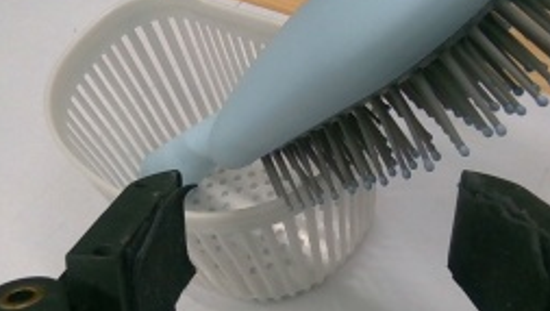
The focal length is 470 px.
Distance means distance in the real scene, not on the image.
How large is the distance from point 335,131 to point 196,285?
0.145 m

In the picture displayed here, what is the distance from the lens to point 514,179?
0.237 metres

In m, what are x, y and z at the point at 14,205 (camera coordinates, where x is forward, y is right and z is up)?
(0.286, -0.158, -0.031)

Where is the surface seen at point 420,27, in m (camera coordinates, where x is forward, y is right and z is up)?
(0.082, 0.025, 0.022)

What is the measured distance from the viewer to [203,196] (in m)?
0.261

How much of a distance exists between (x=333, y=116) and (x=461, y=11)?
3.5 cm

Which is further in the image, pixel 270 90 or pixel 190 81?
pixel 190 81

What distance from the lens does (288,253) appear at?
0.179 m

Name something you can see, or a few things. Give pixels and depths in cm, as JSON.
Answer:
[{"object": "basket", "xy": [148, 72], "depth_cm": 24.4}]

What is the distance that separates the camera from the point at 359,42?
88mm

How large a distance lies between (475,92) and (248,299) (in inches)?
6.11

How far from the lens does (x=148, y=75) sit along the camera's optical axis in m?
0.244

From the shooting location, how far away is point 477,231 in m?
0.092

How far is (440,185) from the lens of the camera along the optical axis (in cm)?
24.2

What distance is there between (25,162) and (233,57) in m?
0.171

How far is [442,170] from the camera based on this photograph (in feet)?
0.812

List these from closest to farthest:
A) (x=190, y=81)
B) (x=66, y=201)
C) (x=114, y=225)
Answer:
(x=114, y=225) < (x=190, y=81) < (x=66, y=201)

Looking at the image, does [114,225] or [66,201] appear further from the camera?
[66,201]
